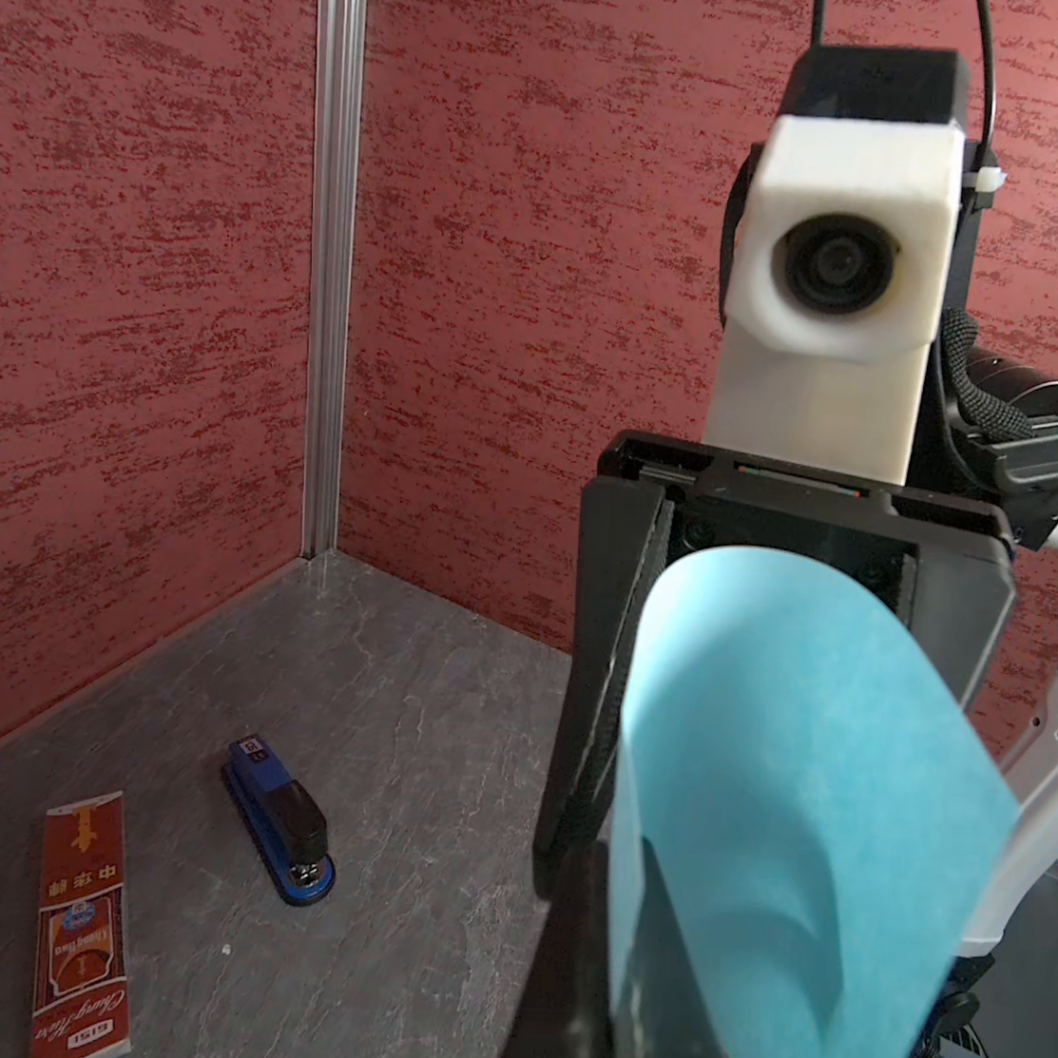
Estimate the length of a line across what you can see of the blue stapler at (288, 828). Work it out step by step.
Physical span ~ 15.0 cm
Edges: (244, 738), (322, 897)
Span in the image = sqrt((322 - 244)**2 + (897 - 738)**2) = 177 px
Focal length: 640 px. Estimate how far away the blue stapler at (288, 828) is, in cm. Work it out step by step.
Depth = focal length * physical span / span in the image = 640 * 15.0 / 177 = 54.2 cm
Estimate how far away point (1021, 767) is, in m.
0.419
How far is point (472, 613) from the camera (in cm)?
86.9
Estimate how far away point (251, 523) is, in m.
0.807
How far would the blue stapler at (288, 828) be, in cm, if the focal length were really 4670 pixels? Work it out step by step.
Depth = focal length * physical span / span in the image = 4670 * 15.0 / 177 = 395.8 cm
